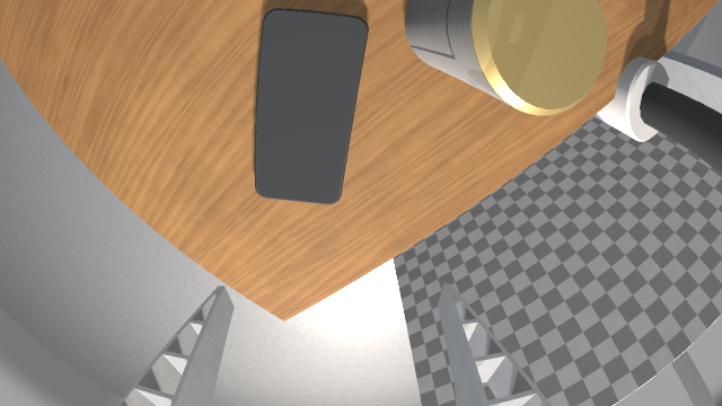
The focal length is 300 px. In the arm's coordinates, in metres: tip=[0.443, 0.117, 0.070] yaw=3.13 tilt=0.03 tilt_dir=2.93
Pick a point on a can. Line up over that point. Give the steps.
Can: at (513, 47)
Spot straight below the gripper: (335, 158)
Gap right in the picture ≈ 0.066 m
Gap up in the picture ≈ 0.091 m
Picture right, in the arm's axes = (cos(yaw), sin(yaw)) = (cos(3.13), sin(3.13)) = (-1.000, 0.012)
Picture up, in the arm's axes = (-sin(yaw), cos(yaw)) = (-0.012, -1.000)
Move = gap right · picture right + gap up · picture up = 0.066 · (-1.000, 0.012) + 0.091 · (-0.012, -1.000) = (-0.067, -0.090) m
Target = tip + move = (0.443, 0.117) + (-0.067, -0.090) = (0.376, 0.027) m
Distance to move = √((-0.067)² + (-0.090)²) = 0.112 m
Lined up before the move (within 0.02 m)? 0.112 ≥ 0.02, so no
